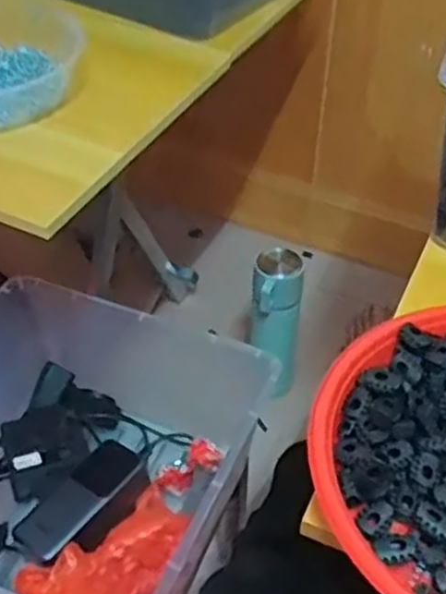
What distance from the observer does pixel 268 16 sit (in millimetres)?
822

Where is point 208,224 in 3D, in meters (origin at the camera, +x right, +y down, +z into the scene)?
(-0.028, -0.137, 1.408)

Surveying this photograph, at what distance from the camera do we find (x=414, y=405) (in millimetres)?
436

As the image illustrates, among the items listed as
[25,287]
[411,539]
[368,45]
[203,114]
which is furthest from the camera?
[203,114]

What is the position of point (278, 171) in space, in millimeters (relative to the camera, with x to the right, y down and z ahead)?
(97, -219, 1310)

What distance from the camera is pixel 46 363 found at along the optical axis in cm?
79.4

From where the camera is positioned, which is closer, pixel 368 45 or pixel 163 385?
pixel 163 385

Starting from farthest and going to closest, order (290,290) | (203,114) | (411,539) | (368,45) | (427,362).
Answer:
(203,114) → (368,45) → (290,290) → (427,362) → (411,539)

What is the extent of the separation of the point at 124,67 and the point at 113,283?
1.184 ft

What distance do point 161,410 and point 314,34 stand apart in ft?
2.08

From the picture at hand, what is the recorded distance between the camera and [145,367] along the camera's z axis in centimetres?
83.7

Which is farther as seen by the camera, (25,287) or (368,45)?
(368,45)

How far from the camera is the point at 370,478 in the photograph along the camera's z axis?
0.40 meters

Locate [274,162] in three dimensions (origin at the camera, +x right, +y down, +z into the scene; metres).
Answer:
(0.091, -0.235, 1.305)

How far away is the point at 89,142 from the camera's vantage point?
28.52 inches

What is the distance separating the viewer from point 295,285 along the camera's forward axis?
990 millimetres

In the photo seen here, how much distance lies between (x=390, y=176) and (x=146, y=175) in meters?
0.42

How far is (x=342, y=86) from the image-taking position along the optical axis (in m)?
1.16

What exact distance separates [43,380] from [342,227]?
68.8 cm

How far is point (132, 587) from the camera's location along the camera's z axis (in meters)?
0.65

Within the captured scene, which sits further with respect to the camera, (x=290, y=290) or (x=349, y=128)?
(x=349, y=128)

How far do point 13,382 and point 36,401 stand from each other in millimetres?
38

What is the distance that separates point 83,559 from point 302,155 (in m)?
0.84
